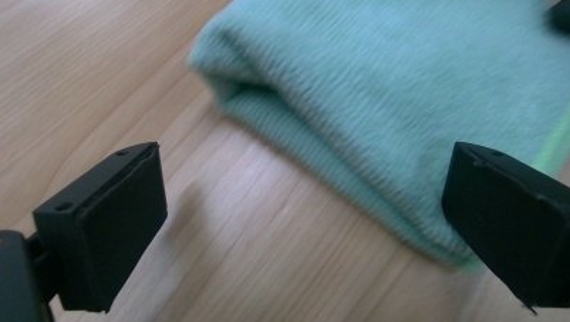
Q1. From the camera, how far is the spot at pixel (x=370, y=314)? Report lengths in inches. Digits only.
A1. 3.9

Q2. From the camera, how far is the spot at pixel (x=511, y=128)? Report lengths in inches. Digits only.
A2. 3.8

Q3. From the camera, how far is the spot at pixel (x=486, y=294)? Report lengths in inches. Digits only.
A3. 4.0

